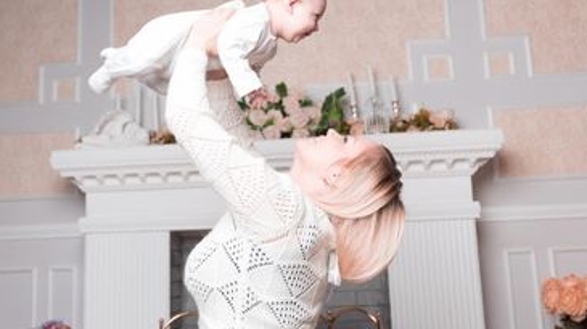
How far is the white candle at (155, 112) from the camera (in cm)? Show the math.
Endpoints: (154, 92), (157, 129)
True size ≈ 18.2 cm
Size in pixels = √((157 − 154)² + (129 − 92)²) = 37 px
Focal length ≈ 820 px
Depth = focal length × true size ÷ size in pixels = 820 × 18.2 ÷ 37 = 403.4 cm
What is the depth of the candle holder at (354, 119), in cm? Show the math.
Endpoints: (353, 104), (356, 135)
True size ≈ 14.0 cm
Size in pixels = √((356 − 353)² + (135 − 104)²) = 31 px
Depth = focal length × true size ÷ size in pixels = 820 × 14.0 ÷ 31 = 370.3 cm
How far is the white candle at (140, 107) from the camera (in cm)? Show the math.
Endpoints: (140, 84), (139, 124)
True size ≈ 19.5 cm
Size in pixels = √((140 − 139)² + (124 − 84)²) = 40 px
Depth = focal length × true size ÷ size in pixels = 820 × 19.5 ÷ 40 = 399.8 cm
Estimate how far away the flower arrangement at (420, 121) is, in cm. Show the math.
Endpoints: (389, 121), (456, 118)
True size ≈ 28.9 cm
Size in pixels = √((456 − 389)² + (121 − 118)²) = 67 px
Depth = focal length × true size ÷ size in pixels = 820 × 28.9 ÷ 67 = 353.7 cm
